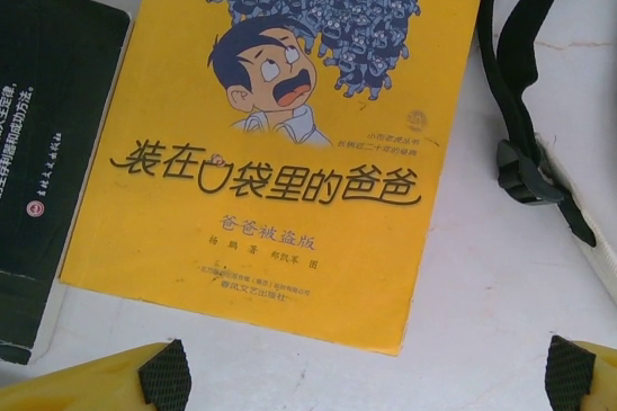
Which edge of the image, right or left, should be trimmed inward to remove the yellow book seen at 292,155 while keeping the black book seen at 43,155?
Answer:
right
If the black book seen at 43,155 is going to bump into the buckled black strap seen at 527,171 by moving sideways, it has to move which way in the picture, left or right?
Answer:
right
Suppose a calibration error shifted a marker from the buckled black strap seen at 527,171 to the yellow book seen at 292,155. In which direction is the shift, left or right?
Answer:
left
